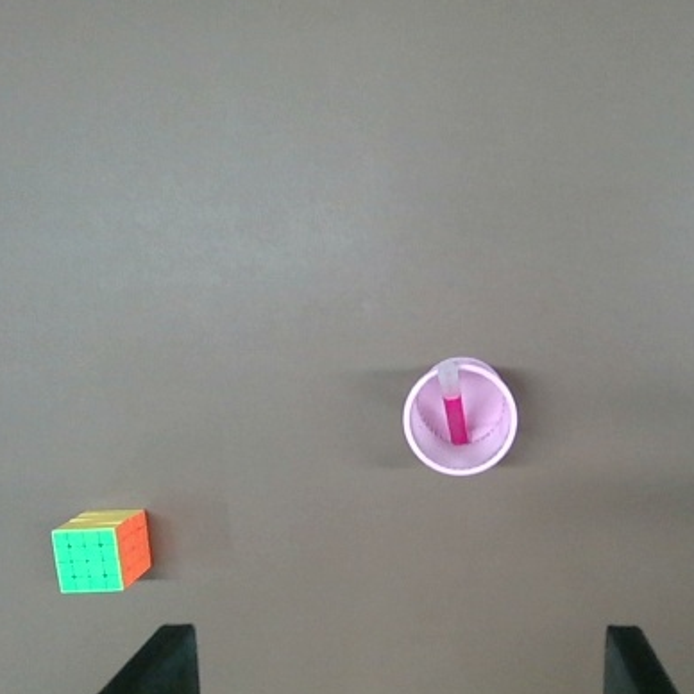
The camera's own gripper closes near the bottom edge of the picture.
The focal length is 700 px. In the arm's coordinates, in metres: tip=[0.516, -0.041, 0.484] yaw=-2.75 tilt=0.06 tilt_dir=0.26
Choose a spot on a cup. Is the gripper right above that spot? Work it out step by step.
Cup: pixel (485, 453)
Going straight down, the gripper lands at: (463, 437)
Offset right in the picture: about 0.020 m
Offset up in the picture: about -0.009 m
Picture right, in the arm's axes = (cos(yaw), sin(yaw)) = (cos(-2.75), sin(-2.75)) = (-0.924, -0.382)
Picture up, in the arm's axes = (-sin(yaw), cos(yaw)) = (0.382, -0.924)
Move = offset right * picture right + offset up * picture up = 0.020 * (-0.924, -0.382) + (-0.009) * (0.382, -0.924) = (-0.022, 0.001) m
New position = tip + move = (0.516, -0.041) + (-0.022, 0.001) = (0.494, -0.040) m
Distance to move = sqrt((-0.022)^2 + 0.001^2) = 0.022 m
Lined up (within 0.02 m)? 0.022 >= 0.02, so no
